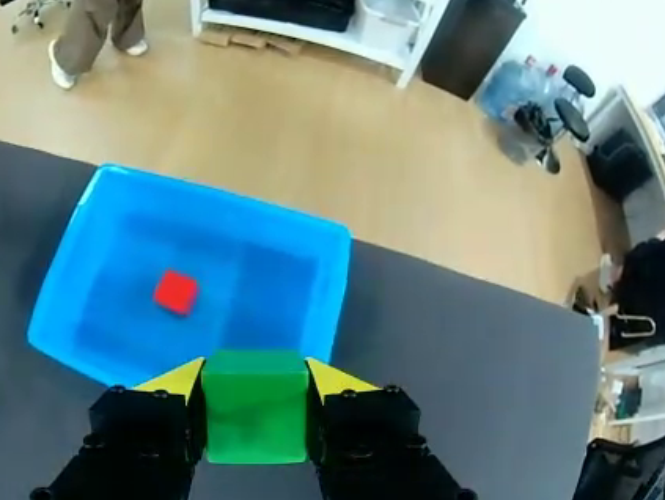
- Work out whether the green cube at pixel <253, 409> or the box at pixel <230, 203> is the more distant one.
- the box
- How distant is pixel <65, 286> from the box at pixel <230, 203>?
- 15.7 cm
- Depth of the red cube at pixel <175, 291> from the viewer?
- 25.0 cm
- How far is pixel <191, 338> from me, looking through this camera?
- 26.9 cm
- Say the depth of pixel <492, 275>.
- 128.9 cm
